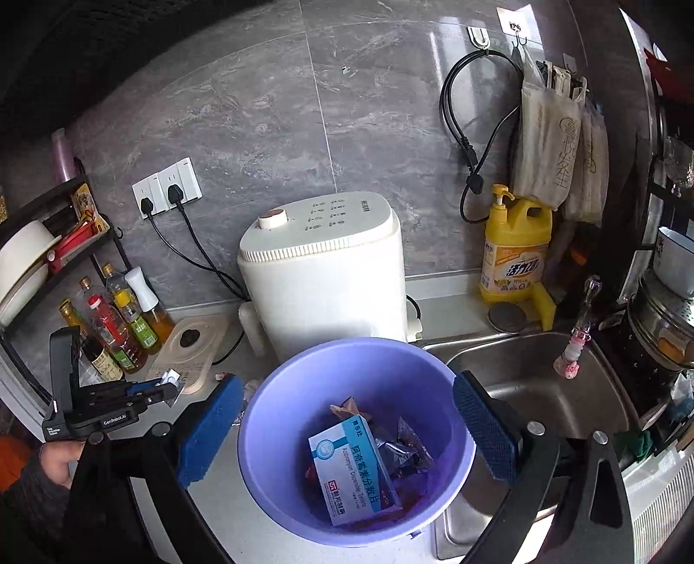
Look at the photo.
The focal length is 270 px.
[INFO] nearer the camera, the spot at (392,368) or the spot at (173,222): The spot at (392,368).
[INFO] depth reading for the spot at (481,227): 46.9 centimeters.
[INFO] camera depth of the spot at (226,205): 45.5 centimeters.
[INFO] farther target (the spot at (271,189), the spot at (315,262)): The spot at (271,189).
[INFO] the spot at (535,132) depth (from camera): 29.4 centimeters.
